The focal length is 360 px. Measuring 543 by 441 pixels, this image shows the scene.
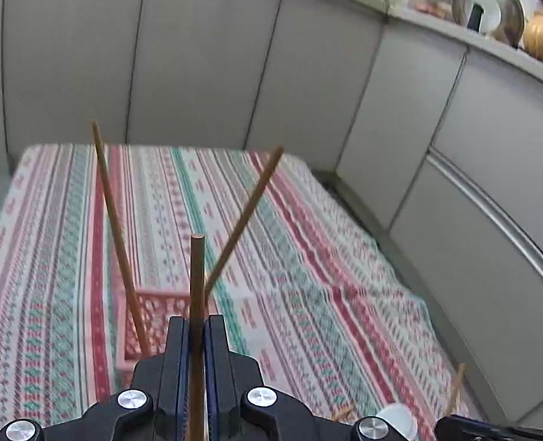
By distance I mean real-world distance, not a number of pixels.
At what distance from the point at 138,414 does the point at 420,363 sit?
1.530 ft

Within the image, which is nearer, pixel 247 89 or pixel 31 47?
pixel 31 47

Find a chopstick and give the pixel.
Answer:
(197,286)

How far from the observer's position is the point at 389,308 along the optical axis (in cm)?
50.4

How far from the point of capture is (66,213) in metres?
0.465

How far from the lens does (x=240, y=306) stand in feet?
1.399

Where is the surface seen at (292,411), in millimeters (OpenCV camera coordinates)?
(6, 43, 75)

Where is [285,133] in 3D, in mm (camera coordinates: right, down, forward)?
(54, -309, 1267)

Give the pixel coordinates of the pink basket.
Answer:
[162, 309]

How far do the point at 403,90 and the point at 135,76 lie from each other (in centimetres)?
84.5

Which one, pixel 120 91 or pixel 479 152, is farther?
pixel 120 91

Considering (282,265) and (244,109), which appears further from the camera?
(244,109)

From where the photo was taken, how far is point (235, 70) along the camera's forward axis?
1059 mm

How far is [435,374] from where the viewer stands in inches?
16.92

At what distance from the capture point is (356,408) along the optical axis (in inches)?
14.14

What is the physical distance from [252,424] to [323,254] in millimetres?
503

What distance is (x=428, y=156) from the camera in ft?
3.322

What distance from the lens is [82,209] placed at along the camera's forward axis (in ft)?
1.586
